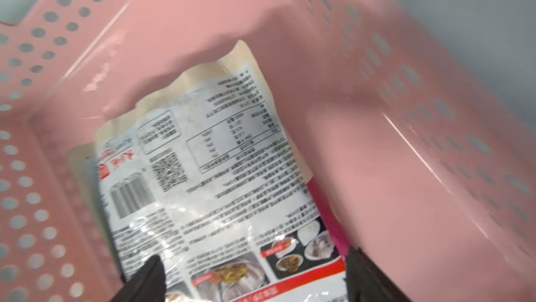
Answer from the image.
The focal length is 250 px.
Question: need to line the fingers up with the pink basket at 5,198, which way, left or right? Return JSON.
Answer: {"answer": "left"}

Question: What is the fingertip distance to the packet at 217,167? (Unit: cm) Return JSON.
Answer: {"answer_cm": 6.2}

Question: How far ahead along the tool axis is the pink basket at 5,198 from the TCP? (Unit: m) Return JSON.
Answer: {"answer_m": 0.077}

